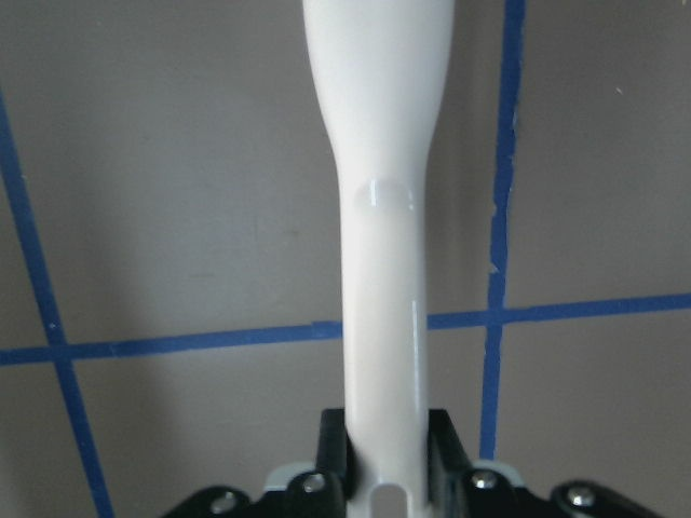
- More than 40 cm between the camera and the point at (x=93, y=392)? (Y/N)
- N
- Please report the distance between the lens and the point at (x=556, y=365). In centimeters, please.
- 28.9 cm.
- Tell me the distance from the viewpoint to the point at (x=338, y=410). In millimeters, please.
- About 156 mm from the camera.
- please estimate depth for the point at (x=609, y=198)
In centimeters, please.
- I'd estimate 25.6 cm.
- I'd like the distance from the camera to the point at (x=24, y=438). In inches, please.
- About 11.3 in from the camera.
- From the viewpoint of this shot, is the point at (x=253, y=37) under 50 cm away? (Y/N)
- Y
